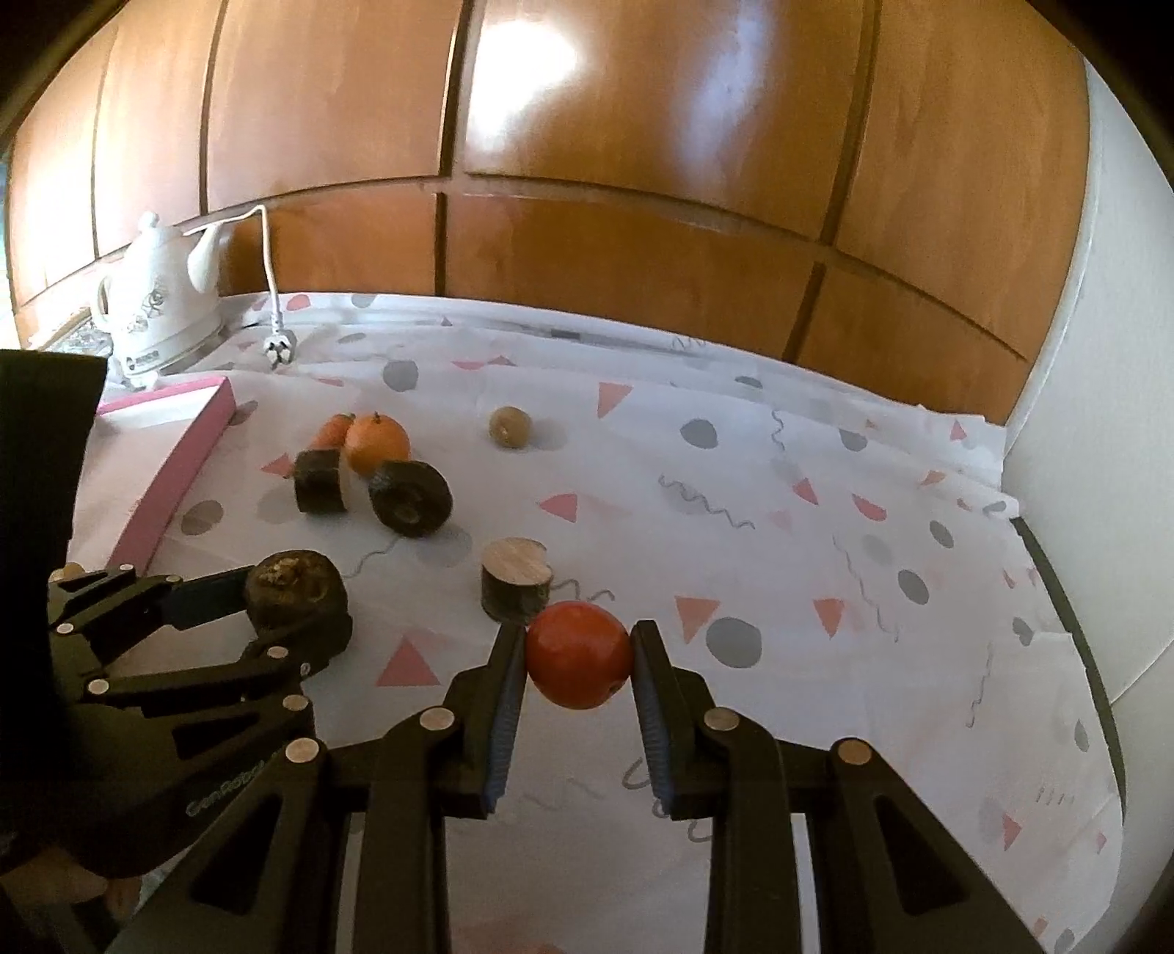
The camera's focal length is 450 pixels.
Depth to the patterned cloth, please. (in cm) Leave out the unit.
=> 26.7
Depth to the red tomato, please. (in cm) Leave out the unit.
=> 11.0
How wide is the red tomato where the fingers would close on it, in cm? Leave out the unit.
=> 2.9
how far between the red tomato seen at (577, 647) and the patterned cloth seen at (817, 541)
(in cm) Leave out the unit.
=> 22.3
